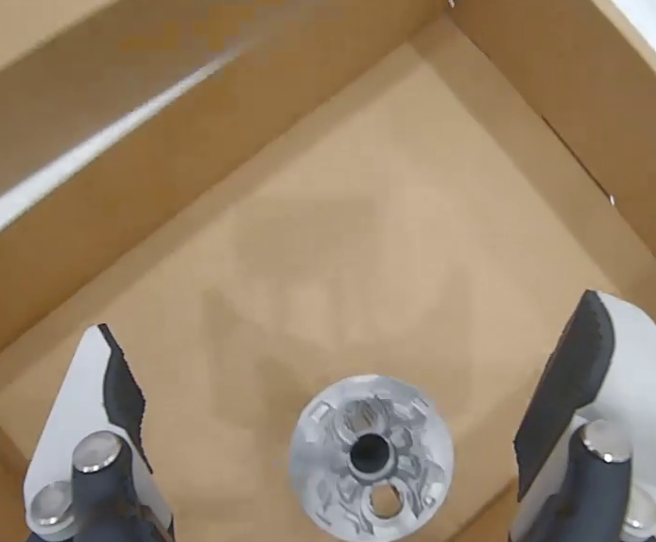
Which is the more distant of the surface at column 21, row 169 and the surface at column 88, row 212?
[A] the surface at column 88, row 212
[B] the surface at column 21, row 169
=> [B]
camera to the surface at column 134, row 44 distance pls
[A] 337 millimeters
[B] 180 millimeters
[C] 631 millimeters
[D] 96 millimeters
=> [B]
What's the distance from my viewpoint to the surface at column 376, row 128?
[A] 225 millimeters
[B] 101 millimeters
[C] 337 millimeters
[D] 151 millimeters
=> [A]
